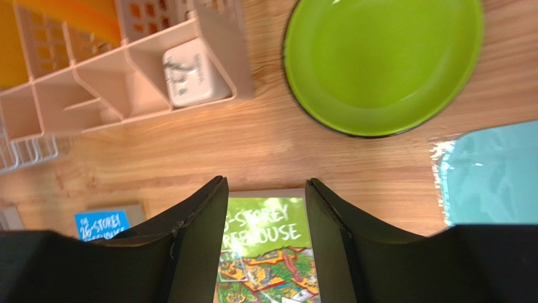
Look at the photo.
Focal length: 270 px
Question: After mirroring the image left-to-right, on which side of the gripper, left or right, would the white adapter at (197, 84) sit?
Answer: Right.

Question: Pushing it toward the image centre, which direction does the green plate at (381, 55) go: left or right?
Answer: Left.

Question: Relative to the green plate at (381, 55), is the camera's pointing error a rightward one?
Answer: No.

